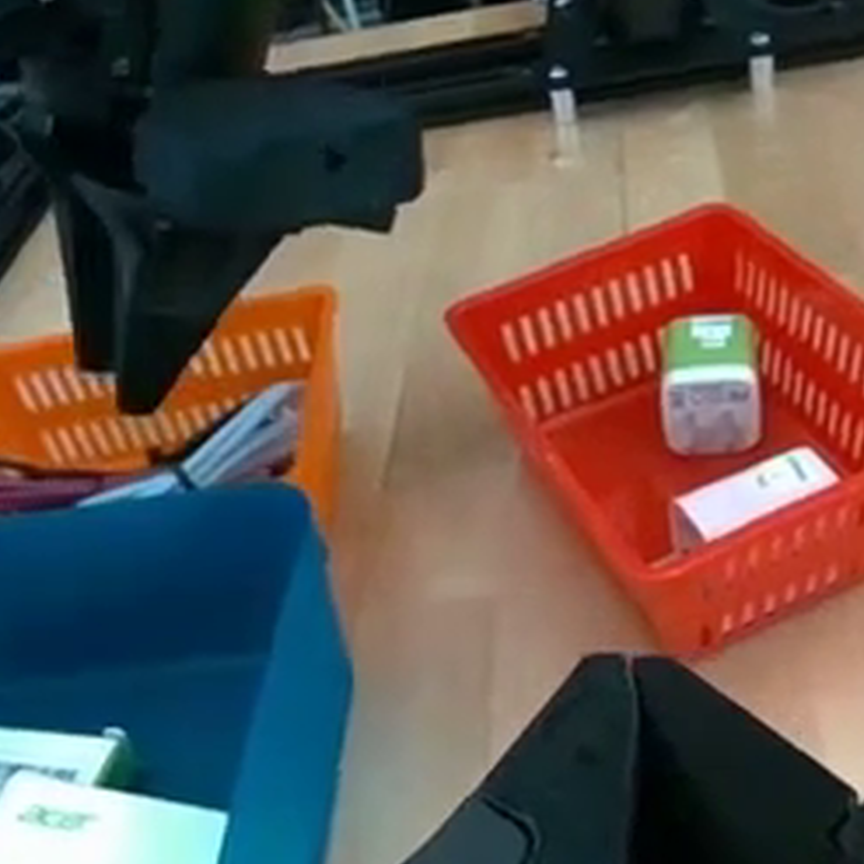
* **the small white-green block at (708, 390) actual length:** 1.9 inches
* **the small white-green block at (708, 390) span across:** 1.3 inches
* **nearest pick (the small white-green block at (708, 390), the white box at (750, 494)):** the white box
